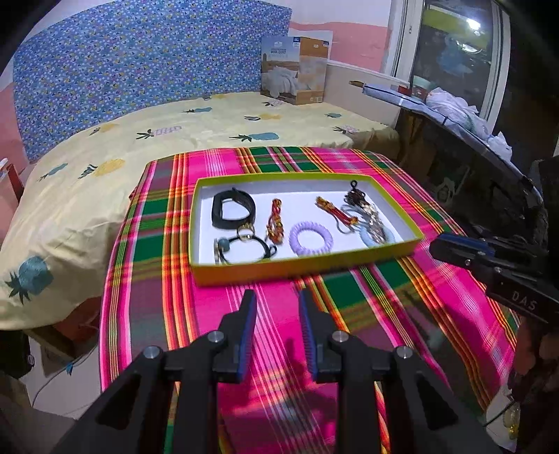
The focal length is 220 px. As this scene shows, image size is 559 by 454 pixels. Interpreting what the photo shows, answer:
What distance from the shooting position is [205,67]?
1008 mm

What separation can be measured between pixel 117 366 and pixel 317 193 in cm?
33.7

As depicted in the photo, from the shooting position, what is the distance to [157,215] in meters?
0.26

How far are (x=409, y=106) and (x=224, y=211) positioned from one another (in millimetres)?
636

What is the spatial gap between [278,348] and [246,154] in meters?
0.36

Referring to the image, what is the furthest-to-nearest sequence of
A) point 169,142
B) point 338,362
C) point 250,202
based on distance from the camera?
point 169,142, point 250,202, point 338,362

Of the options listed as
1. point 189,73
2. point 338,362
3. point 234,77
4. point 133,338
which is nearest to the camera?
point 338,362

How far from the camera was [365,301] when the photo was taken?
202 mm

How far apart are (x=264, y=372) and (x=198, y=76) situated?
154.0cm

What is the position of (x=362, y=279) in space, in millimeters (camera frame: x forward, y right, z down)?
(222, 95, 44)

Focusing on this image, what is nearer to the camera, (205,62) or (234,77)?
(205,62)

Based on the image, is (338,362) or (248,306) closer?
(338,362)

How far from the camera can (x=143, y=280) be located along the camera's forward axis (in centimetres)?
18.7

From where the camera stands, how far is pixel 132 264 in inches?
7.79

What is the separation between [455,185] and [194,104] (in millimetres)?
1687

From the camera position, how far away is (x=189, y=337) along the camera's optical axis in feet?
0.52

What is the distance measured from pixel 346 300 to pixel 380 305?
4.0 cm

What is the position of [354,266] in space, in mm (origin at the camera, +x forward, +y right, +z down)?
(233, 89, 31)

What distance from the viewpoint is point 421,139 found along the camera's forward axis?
86.0 centimetres

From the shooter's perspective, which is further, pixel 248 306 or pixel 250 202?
pixel 250 202

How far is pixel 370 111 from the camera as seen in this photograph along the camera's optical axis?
45.19 inches

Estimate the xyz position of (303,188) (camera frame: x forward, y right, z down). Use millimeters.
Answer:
(320, 40, -79)

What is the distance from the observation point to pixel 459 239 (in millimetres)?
137
